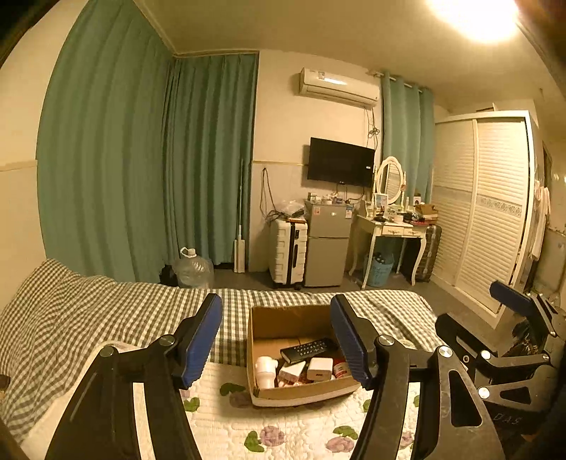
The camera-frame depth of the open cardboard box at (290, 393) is 27.3 cm.
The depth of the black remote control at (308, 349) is 41.0 cm.
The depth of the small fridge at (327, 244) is 191.5 cm.
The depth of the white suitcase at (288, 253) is 185.9 cm.
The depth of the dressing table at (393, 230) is 183.7 cm.
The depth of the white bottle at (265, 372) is 34.8 cm.
